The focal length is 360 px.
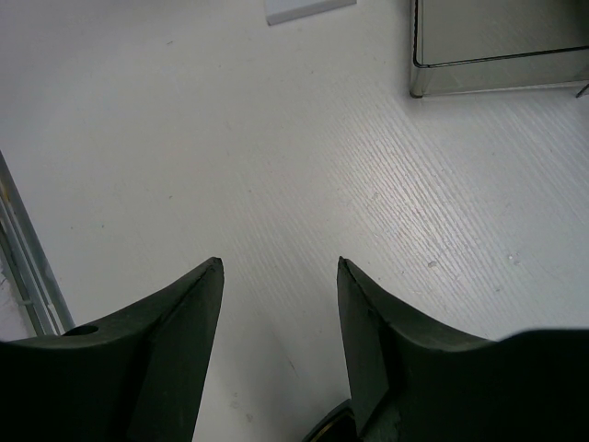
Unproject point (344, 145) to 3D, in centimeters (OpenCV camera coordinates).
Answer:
(3.9, -6.4, 28.5)

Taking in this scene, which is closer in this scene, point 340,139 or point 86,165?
point 340,139

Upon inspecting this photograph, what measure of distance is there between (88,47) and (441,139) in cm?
33.9

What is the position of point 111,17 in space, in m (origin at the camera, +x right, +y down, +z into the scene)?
(-0.178, -0.203, 0.346)

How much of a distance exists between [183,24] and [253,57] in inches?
3.14

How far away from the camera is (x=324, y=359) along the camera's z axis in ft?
0.88

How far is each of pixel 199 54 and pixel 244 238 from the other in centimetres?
17.3

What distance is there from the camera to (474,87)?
26.3 cm

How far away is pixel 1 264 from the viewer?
334 mm

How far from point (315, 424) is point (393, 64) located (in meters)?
0.28

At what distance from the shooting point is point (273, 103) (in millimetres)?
301

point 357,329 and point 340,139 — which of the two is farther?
point 340,139

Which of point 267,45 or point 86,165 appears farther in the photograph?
point 86,165

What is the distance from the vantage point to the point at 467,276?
0.838 ft

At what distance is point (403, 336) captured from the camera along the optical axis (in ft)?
0.24

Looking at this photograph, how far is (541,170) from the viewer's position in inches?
9.97

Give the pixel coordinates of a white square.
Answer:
(308, 8)

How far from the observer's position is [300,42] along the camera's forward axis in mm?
302
